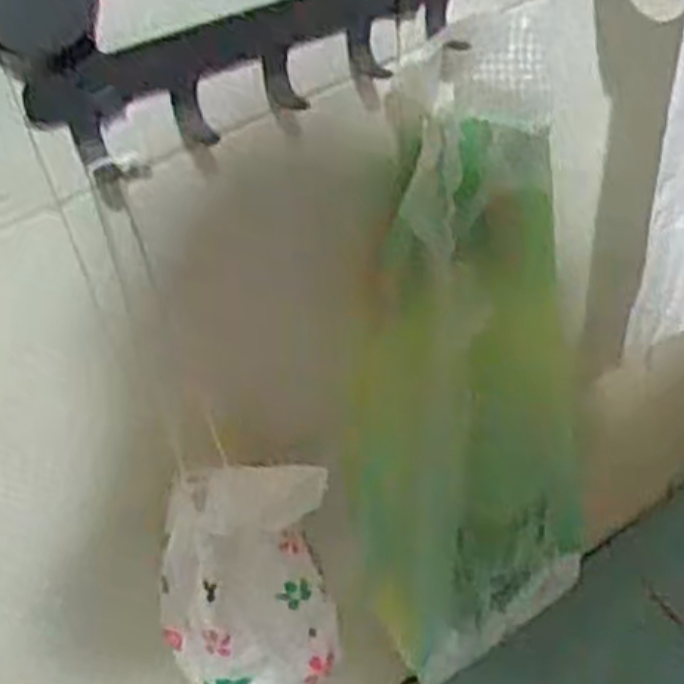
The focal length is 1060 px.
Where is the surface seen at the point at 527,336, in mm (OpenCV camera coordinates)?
(162, -5, 915)

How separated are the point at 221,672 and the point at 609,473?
2.329ft

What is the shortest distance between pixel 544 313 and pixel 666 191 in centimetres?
25.4

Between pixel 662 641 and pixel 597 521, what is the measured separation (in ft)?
0.565

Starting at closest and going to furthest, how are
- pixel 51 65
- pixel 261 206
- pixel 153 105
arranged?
1. pixel 51 65
2. pixel 153 105
3. pixel 261 206

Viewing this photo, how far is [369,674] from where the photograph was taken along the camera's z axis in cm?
117.8

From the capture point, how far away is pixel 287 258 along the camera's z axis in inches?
27.40

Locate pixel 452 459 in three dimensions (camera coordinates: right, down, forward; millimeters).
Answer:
(93, 99, 890)

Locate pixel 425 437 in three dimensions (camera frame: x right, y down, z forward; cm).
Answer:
(6.9, 7.8, 86.7)

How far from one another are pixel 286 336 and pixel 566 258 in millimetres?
269

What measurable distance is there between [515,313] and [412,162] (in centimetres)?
25.9

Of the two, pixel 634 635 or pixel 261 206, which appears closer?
pixel 261 206

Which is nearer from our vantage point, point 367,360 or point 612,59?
point 612,59

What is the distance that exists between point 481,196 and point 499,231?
62 millimetres

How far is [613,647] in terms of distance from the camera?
1.313 meters

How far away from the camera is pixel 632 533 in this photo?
1355 millimetres

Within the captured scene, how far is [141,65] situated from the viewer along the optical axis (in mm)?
489

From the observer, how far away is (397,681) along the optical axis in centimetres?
118.0

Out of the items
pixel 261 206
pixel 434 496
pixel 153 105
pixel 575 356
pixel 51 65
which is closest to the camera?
pixel 51 65

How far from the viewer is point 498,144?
627mm

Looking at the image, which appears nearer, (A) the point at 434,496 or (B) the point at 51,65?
(B) the point at 51,65

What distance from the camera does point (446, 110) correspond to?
618 millimetres

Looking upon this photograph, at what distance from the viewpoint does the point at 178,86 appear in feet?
1.657
